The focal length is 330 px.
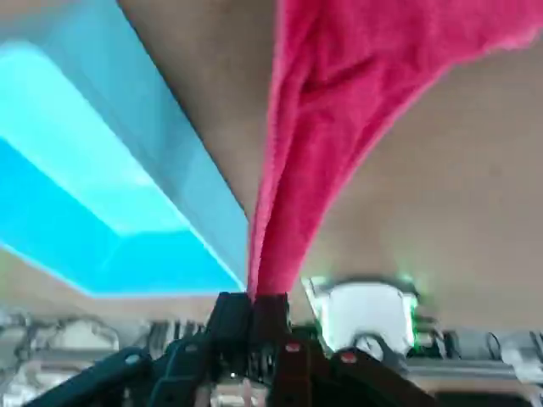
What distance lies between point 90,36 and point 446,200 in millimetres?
384

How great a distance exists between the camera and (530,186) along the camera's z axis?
35.8 cm

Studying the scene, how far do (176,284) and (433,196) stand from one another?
1.126 feet

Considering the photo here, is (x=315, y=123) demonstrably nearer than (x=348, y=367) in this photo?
No

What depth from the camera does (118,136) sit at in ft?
0.711

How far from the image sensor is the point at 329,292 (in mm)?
605

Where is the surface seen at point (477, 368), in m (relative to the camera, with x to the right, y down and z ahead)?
(0.687, 0.547, 1.100)

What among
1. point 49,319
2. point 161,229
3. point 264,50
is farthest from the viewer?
point 49,319

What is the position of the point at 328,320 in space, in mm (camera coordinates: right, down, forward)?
(97, 201, 580)

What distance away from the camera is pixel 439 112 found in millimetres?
294

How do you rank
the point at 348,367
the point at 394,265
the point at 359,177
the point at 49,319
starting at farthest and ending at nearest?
the point at 49,319 → the point at 394,265 → the point at 359,177 → the point at 348,367

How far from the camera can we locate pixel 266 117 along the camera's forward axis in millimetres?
315

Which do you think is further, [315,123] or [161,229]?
[161,229]

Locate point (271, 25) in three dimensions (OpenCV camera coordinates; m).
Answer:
(-0.002, -0.137, 0.245)

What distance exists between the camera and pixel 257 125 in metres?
0.323

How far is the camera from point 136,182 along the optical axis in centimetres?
41.1

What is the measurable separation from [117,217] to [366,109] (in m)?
0.386

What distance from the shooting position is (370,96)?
0.257 m

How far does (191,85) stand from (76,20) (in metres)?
0.104

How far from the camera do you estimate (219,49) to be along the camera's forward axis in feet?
0.866

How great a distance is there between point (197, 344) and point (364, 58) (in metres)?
0.225

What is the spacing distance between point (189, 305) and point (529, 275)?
0.662 metres

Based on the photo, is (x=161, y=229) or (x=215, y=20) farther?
(x=161, y=229)
